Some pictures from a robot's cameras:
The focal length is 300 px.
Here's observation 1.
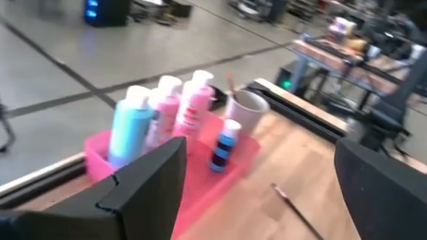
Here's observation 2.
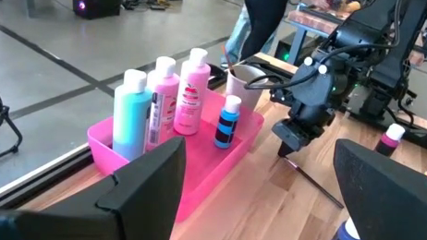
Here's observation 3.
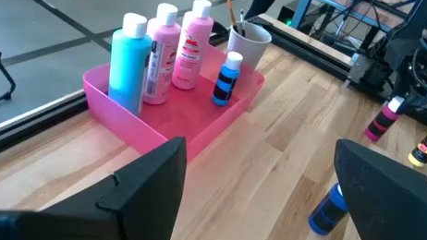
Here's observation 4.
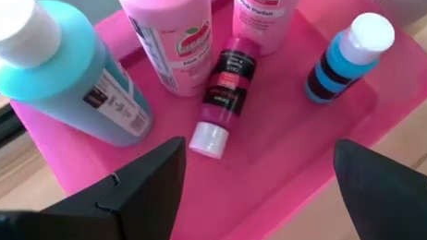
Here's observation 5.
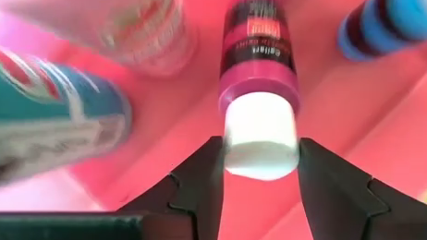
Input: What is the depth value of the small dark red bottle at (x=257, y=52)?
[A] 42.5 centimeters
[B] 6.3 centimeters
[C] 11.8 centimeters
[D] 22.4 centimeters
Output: C
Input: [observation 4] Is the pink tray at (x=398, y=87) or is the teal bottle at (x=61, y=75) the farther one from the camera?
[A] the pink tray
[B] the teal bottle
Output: A
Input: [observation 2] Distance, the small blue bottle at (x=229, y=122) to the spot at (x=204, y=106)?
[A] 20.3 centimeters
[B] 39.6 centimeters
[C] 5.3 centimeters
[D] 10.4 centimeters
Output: D
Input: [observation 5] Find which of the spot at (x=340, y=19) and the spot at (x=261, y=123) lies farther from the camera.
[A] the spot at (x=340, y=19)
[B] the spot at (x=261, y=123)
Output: A
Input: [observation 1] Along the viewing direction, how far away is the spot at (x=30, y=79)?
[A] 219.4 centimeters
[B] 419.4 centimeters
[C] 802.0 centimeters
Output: A
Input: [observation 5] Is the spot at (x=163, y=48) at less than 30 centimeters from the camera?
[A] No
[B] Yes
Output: B
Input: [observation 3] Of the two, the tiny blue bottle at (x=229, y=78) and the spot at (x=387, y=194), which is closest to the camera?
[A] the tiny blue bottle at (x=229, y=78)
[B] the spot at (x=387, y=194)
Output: B
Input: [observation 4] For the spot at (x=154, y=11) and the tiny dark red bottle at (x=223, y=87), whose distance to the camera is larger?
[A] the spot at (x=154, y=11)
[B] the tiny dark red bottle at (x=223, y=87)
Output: B
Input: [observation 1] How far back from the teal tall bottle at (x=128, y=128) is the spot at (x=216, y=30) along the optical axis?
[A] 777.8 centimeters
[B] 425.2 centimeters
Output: B
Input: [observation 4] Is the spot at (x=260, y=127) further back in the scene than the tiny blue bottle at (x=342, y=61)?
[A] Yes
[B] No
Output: A
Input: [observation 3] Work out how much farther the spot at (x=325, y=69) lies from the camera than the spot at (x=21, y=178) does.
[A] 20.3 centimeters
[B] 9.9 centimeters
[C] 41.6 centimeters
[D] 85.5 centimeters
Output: C
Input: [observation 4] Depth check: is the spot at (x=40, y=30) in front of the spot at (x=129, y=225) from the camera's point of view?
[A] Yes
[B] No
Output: B
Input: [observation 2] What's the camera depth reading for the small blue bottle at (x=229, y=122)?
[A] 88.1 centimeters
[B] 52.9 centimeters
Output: B
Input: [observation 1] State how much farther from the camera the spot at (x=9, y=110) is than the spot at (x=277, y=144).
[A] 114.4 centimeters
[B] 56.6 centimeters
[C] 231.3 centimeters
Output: A
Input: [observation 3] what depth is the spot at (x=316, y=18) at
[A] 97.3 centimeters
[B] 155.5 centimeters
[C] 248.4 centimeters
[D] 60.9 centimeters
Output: C
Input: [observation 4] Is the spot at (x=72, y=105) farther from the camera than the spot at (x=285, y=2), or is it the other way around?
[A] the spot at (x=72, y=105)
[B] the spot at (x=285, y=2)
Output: B
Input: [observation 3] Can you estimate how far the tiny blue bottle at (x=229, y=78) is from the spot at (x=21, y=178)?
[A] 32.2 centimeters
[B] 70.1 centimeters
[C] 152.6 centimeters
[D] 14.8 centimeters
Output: A
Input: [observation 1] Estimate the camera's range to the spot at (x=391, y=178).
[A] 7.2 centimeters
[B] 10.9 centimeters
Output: A
